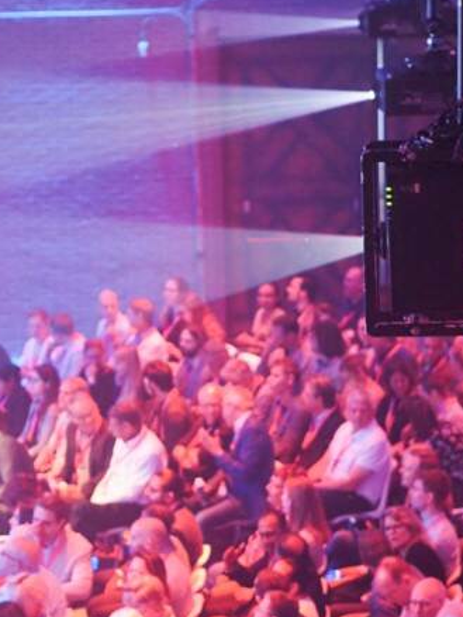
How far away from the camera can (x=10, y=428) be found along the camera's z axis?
13870 millimetres

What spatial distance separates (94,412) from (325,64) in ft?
27.6

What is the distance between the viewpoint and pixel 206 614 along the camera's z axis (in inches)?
421

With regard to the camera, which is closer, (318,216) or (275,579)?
(275,579)

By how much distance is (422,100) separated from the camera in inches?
321

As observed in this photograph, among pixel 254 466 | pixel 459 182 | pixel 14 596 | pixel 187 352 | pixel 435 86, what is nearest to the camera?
pixel 459 182

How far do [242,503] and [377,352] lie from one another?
2579 millimetres

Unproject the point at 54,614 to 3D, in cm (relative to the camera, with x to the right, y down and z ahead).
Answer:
(-61, 106, 1002)

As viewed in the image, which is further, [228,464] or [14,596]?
[228,464]

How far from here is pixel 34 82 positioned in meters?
20.0

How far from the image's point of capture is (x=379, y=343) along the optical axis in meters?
14.7

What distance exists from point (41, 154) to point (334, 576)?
937cm

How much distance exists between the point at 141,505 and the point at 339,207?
9305 mm

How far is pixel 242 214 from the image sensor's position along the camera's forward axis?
20889 millimetres

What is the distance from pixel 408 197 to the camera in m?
5.88

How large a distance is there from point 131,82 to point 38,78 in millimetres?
654

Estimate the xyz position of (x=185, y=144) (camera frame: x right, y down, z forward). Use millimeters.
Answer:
(-328, -1158, 20486)

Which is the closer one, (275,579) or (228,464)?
(275,579)

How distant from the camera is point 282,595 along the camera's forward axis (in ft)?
31.3

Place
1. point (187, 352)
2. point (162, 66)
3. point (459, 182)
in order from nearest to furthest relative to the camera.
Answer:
point (459, 182) → point (187, 352) → point (162, 66)

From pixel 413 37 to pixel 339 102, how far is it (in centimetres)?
1027

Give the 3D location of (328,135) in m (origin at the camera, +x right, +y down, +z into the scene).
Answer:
(0.70, -1.25, 20.97)

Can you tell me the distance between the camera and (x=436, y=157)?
584cm
